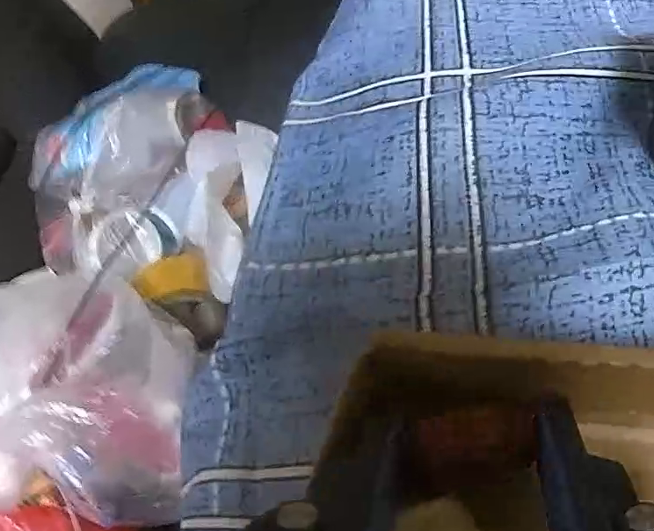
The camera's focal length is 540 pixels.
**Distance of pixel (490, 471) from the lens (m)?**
It's roughly 0.111 meters from the lens.

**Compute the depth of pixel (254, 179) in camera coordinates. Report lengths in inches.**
Pixel (254, 179) sits about 19.2 inches away.

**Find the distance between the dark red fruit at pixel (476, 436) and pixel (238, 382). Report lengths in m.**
Roughly 0.078 meters.

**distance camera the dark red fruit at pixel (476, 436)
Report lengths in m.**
0.110 meters, roughly.

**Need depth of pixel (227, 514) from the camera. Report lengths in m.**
The camera is 0.140 meters from pixel (227, 514).

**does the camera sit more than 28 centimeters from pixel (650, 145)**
No.

